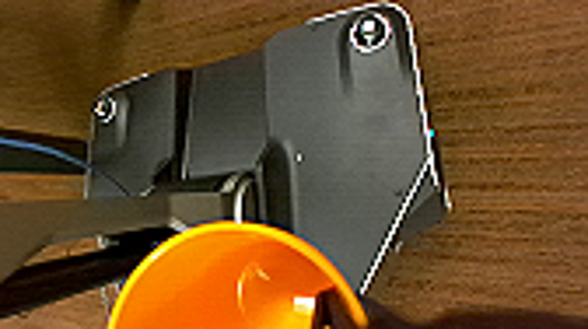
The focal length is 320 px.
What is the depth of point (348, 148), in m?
0.440
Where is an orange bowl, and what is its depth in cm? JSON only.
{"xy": [236, 281], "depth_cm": 16.2}
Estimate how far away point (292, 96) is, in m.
0.488
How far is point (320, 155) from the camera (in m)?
0.453
